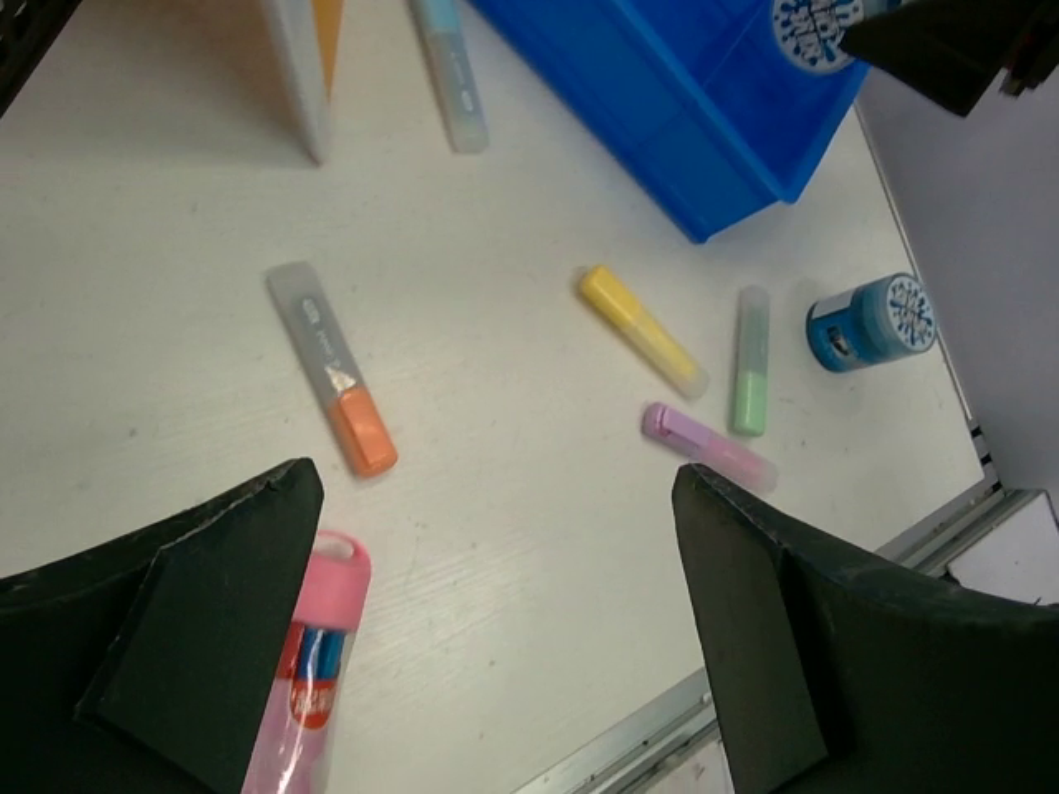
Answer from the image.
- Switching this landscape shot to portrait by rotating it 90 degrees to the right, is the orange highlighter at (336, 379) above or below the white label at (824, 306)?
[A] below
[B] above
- B
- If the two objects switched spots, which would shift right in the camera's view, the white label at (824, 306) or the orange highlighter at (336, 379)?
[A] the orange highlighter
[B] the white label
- A
